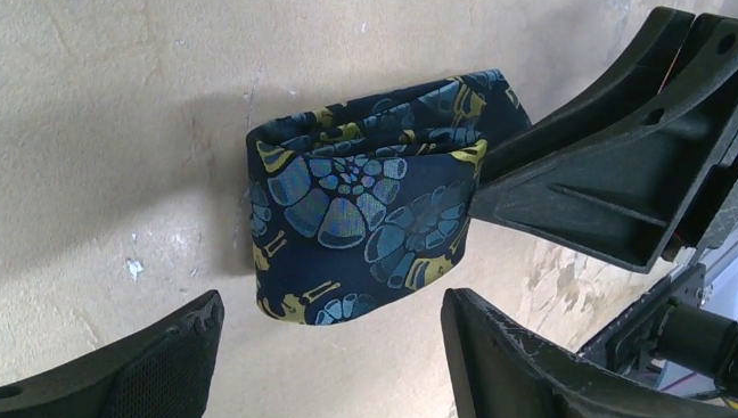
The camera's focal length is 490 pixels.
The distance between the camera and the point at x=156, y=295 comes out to 0.189 metres.
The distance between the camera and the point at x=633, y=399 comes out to 0.070 metres.
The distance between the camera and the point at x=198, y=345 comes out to 0.124 metres.
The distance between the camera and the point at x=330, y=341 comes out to 0.251 metres.
